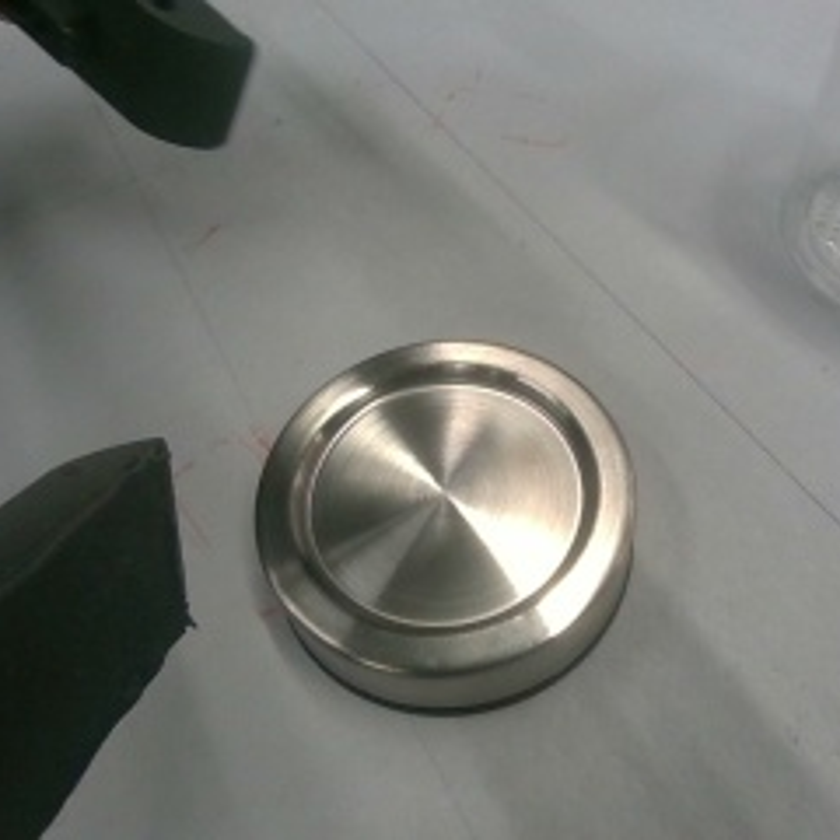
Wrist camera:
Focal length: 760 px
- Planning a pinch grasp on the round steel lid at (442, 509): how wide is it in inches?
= 2.7
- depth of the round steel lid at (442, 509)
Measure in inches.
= 5.5
